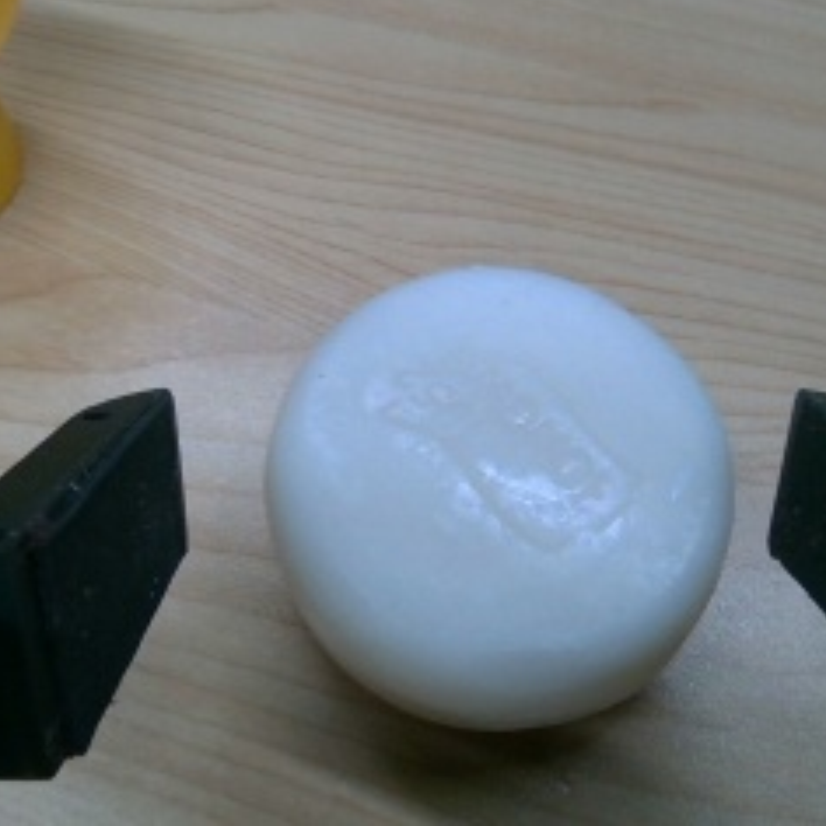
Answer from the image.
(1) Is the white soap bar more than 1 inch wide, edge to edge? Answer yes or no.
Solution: Yes
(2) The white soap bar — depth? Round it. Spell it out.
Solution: Four inches
